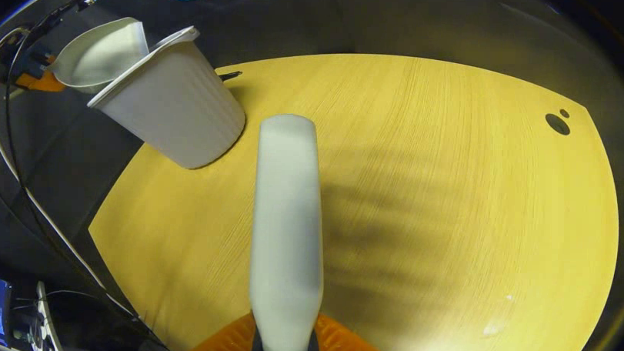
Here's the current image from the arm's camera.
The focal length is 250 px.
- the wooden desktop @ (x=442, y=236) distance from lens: 0.21 meters.
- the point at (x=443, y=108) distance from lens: 0.30 meters.
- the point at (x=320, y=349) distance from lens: 0.08 meters.
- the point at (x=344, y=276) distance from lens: 0.22 meters.
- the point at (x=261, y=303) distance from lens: 0.09 meters.
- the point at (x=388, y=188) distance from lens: 0.26 meters.
